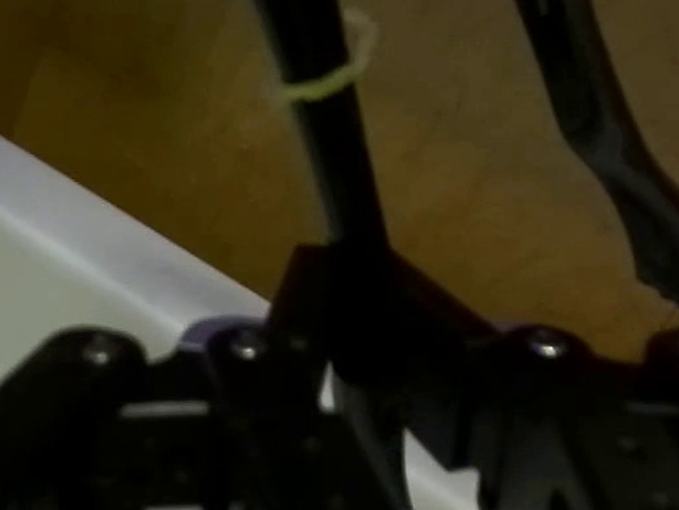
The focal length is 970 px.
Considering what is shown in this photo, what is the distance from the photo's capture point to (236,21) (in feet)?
1.29

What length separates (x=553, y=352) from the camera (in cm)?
13.5

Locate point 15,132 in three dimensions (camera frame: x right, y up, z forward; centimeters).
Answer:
(-15.3, 5.8, 43.6)

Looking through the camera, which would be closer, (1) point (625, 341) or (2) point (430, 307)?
(2) point (430, 307)

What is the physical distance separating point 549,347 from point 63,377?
64 mm

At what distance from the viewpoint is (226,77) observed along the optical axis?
40.3 cm

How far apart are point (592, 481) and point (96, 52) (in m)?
0.35

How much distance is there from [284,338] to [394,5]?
10.70 inches

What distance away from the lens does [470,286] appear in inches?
16.35

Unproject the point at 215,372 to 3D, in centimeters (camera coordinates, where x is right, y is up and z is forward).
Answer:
(-1.6, -1.5, 12.2)

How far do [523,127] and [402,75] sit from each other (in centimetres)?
5.0

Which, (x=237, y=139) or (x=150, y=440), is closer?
(x=150, y=440)

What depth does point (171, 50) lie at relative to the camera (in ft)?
1.32

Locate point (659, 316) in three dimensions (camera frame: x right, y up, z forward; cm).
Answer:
(12.0, -2.3, 40.4)

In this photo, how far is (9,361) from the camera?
0.29 m

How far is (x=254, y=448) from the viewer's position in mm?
102

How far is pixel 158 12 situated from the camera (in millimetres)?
398

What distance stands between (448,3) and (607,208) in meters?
0.10

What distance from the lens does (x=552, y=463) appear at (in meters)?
0.10

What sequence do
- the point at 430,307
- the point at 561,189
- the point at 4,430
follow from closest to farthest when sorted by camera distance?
the point at 4,430 → the point at 430,307 → the point at 561,189

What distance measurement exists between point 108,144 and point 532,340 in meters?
0.32

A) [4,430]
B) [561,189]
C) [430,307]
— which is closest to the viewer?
[4,430]
